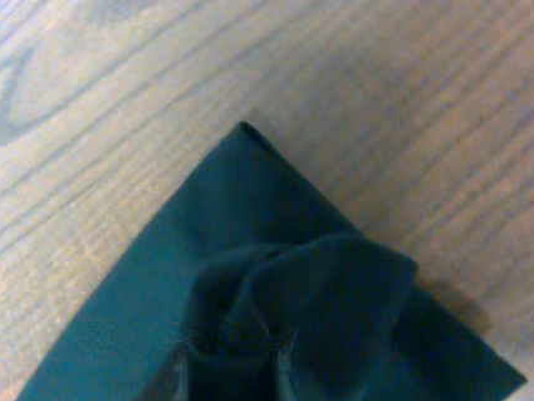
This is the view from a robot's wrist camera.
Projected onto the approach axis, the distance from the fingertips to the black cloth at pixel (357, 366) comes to 2.2 centimeters.
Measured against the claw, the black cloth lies right.
